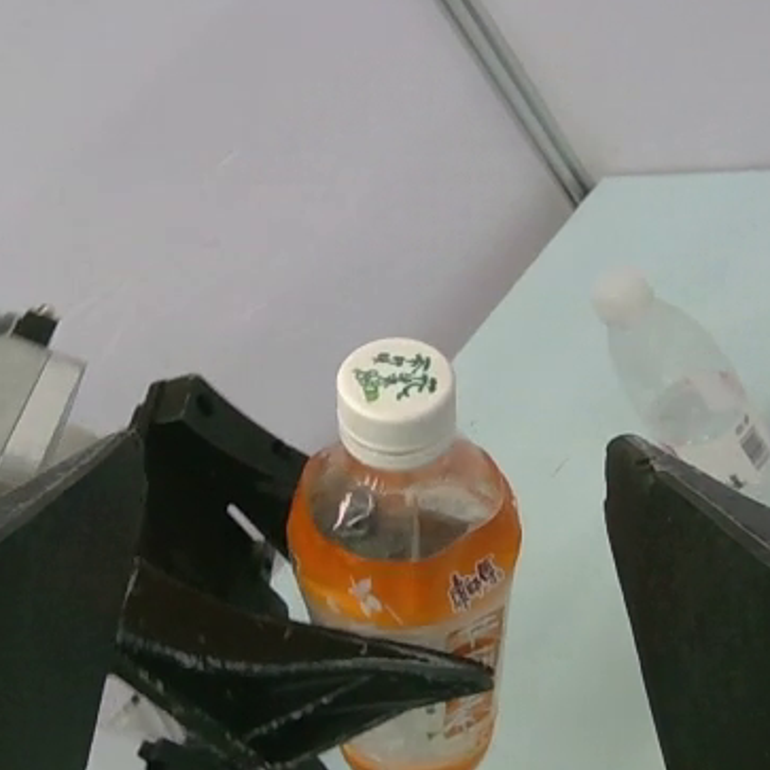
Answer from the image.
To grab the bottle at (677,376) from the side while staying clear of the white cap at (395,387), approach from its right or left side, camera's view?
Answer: right
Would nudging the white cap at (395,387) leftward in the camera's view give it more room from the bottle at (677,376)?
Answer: yes
